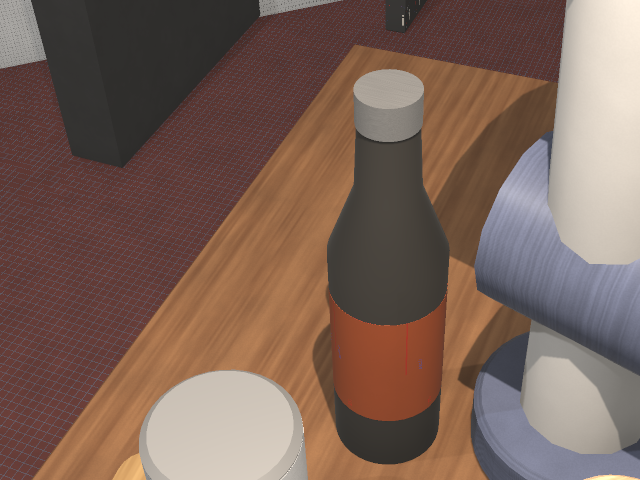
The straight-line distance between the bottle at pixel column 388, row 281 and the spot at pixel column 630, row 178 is 12cm.
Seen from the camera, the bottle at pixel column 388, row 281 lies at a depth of 46cm.
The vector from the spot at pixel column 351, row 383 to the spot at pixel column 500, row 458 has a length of 9cm.
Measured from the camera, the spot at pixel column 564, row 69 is 38cm away.
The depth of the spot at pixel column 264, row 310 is 65cm.
